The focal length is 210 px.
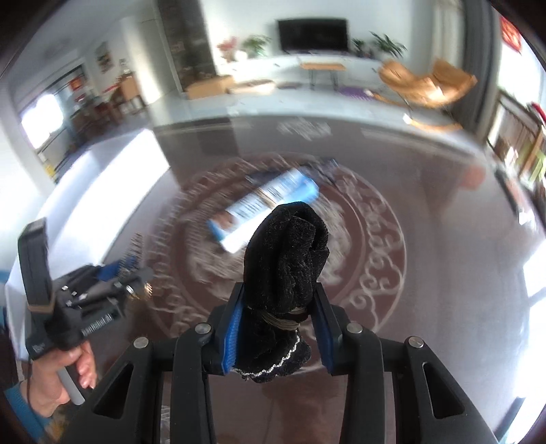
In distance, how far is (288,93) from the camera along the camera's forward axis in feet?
6.654

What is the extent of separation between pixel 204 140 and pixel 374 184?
1.244ft

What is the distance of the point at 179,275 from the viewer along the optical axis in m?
0.239

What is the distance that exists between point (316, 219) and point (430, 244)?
20.1 cm

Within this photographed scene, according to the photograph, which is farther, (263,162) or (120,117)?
(120,117)

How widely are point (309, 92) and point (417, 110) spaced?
4.052 ft

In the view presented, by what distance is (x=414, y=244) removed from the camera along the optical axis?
8.62 inches

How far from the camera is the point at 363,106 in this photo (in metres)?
1.652

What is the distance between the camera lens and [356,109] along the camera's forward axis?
1600 mm

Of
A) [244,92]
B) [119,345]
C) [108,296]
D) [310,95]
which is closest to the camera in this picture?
[108,296]

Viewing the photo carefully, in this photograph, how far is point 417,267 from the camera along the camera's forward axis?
0.202m

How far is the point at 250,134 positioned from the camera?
42.0cm

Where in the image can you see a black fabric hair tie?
[287, 260]

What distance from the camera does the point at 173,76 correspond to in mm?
2598

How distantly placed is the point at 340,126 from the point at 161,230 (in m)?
0.403

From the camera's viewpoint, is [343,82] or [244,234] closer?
[244,234]

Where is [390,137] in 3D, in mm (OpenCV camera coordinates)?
(241, -202, 362)

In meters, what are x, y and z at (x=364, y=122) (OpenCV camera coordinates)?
(0.205, -0.257, 0.406)
